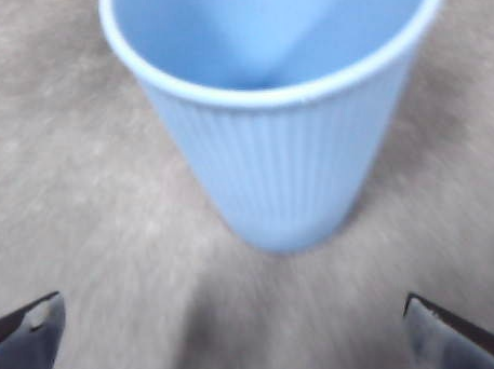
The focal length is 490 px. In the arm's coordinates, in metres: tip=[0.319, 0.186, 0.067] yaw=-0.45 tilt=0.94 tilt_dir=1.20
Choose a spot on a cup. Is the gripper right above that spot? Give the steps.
Cup: at (277, 95)
Spot straight below the gripper: (249, 356)
Offset right in the picture ≈ 0.013 m
Offset up in the picture ≈ 0.023 m
Picture right, in the arm's axes = (cos(yaw), sin(yaw)) = (cos(-0.45), sin(-0.45)) = (0.900, -0.435)
Picture up, in the arm's axes = (-sin(yaw), cos(yaw)) = (0.435, 0.900)
Move = offset right × picture right + offset up × picture up = 0.013 × (0.900, -0.435) + 0.023 × (0.435, 0.900) = (0.022, 0.015) m
Goal = tip + move = (0.319, 0.186) + (0.022, 0.015) = (0.341, 0.201) m
Distance to move = √(0.022² + 0.015²) = 0.027 m
Lined up (within 0.02 m)? 0.027 ≥ 0.02, so no
